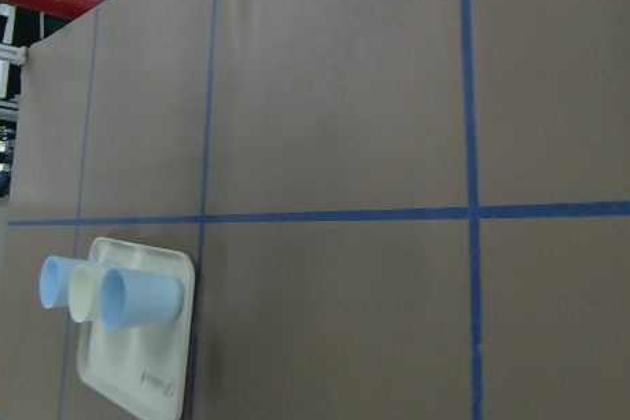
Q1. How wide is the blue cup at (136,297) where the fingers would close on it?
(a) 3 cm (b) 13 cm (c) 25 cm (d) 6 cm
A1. d

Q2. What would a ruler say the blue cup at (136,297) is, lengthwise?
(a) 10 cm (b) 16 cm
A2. a

